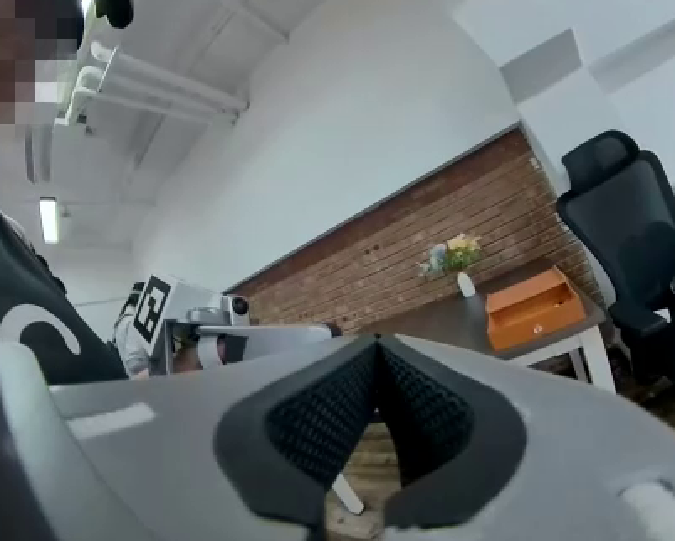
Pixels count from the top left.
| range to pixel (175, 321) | 201 mm. |
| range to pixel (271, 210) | 1834 mm. |
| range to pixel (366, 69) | 1216 mm. |
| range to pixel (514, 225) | 1078 mm. |
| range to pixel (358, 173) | 1385 mm. |
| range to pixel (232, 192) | 2074 mm. |
